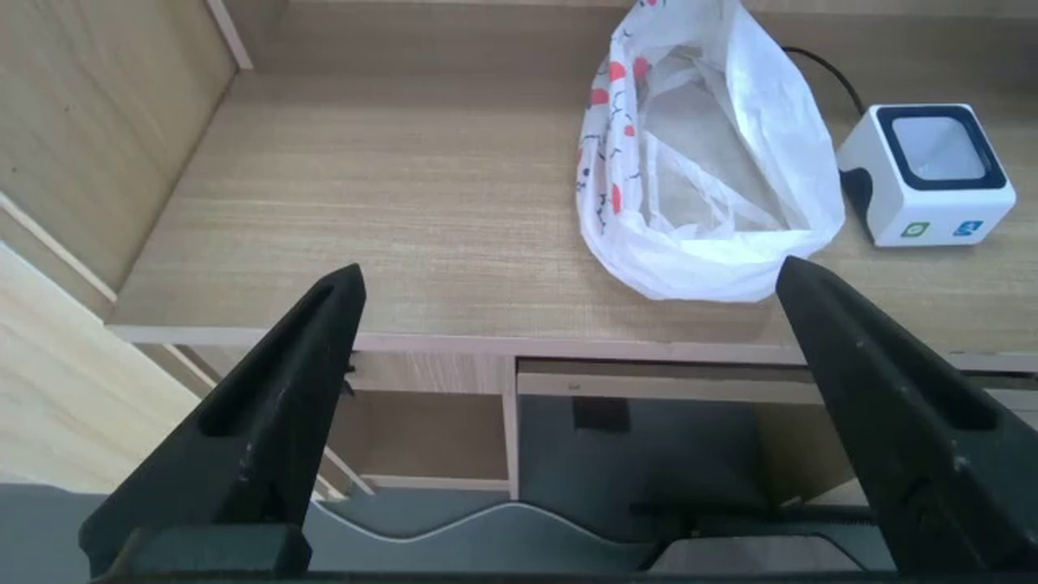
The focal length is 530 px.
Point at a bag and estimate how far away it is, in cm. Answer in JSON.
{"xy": [711, 197], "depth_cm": 48.1}
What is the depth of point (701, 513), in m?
1.004
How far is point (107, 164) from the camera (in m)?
0.408
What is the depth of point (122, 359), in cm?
47.1
